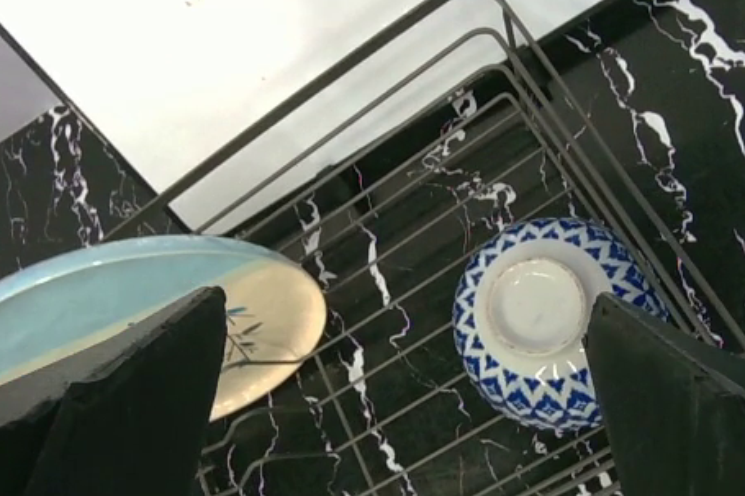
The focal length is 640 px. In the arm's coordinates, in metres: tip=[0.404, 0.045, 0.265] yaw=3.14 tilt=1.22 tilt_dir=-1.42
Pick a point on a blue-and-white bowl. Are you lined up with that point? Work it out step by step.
Blue-and-white bowl: pixel (529, 287)
Spot straight below the gripper: (551, 371)
Error right in the picture ~ -0.007 m
Error up in the picture ~ 0.041 m
Picture right, in the arm's axes = (cos(yaw), sin(yaw)) = (cos(3.14), sin(3.14)) = (-1.000, 0.002)
Picture up, in the arm's axes = (-sin(yaw), cos(yaw)) = (-0.002, -1.000)
Move = error right * picture right + error up * picture up = -0.007 * (-1.000, 0.002) + 0.041 * (-0.002, -1.000) = (0.007, -0.041) m
New position = tip + move = (0.404, 0.045) + (0.007, -0.041) = (0.411, 0.004) m
Distance to move = sqrt(0.007**2 + (-0.041)**2) = 0.042 m
Lined up (within 0.02 m)? 0.042 >= 0.02, so no
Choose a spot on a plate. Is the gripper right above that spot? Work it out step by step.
Plate: pixel (126, 287)
Spot straight below the gripper: (551, 371)
Error right in the picture ~ -0.175 m
Error up in the picture ~ 0.039 m
Picture right, in the arm's axes = (cos(yaw), sin(yaw)) = (cos(3.14), sin(3.14)) = (-1.000, 0.002)
Picture up, in the arm's axes = (-sin(yaw), cos(yaw)) = (-0.002, -1.000)
Move = error right * picture right + error up * picture up = -0.175 * (-1.000, 0.002) + 0.039 * (-0.002, -1.000) = (0.175, -0.039) m
New position = tip + move = (0.404, 0.045) + (0.175, -0.039) = (0.579, 0.006) m
Distance to move = sqrt(0.175**2 + (-0.039)**2) = 0.179 m
Lined up (within 0.02 m)? 0.179 >= 0.02, so no
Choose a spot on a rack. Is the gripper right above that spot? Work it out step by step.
Rack: pixel (374, 486)
Spot straight below the gripper: (551, 371)
Error right in the picture ~ -0.128 m
Error up in the picture ~ -0.058 m
Picture right, in the arm's axes = (cos(yaw), sin(yaw)) = (cos(3.14), sin(3.14)) = (-1.000, 0.002)
Picture up, in the arm's axes = (-sin(yaw), cos(yaw)) = (-0.002, -1.000)
Move = error right * picture right + error up * picture up = -0.128 * (-1.000, 0.002) + (-0.058) * (-0.002, -1.000) = (0.128, 0.058) m
New position = tip + move = (0.404, 0.045) + (0.128, 0.058) = (0.532, 0.103) m
Distance to move = sqrt(0.128**2 + 0.058**2) = 0.141 m
Lined up (within 0.02 m)? 0.141 >= 0.02, so no
